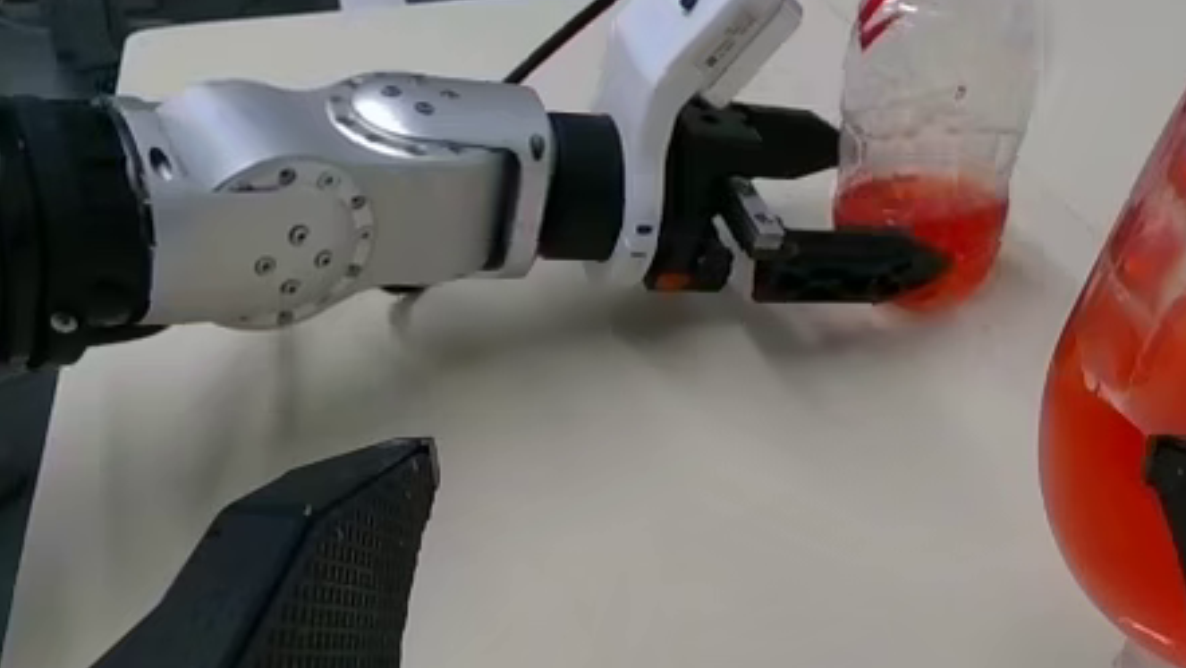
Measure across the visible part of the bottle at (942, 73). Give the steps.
Physical size: about 6.4 cm
Opposite edges: (848, 55), (1034, 92)
Size in pixels = sqrt((1034 - 848)^2 + (92 - 55)^2) = 190 px
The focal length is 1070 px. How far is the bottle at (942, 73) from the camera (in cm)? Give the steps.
Distance from the camera = focal length * physical size / size in pixels = 1070 * 6.4 / 190 = 36.0 cm
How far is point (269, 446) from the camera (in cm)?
33.9
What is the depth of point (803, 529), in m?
0.32
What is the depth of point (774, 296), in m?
0.37
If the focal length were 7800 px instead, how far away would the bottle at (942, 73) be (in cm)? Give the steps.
Distance from the camera = focal length * physical size / size in pixels = 7800 * 6.4 / 190 = 262.7 cm
